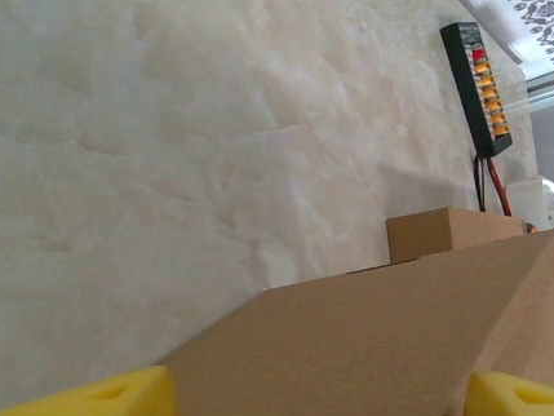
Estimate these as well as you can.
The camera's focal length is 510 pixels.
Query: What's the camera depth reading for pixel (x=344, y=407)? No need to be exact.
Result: 4in.
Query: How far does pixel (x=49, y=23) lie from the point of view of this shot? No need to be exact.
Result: 8in.
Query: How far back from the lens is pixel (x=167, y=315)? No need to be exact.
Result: 9in.
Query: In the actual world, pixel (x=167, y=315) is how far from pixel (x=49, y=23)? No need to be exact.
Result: 5in.
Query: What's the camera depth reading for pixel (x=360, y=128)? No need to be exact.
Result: 15in.
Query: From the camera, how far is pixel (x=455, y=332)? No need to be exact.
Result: 5in.
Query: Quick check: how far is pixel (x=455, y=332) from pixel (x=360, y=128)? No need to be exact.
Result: 10in.
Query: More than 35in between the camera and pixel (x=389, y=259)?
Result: No.
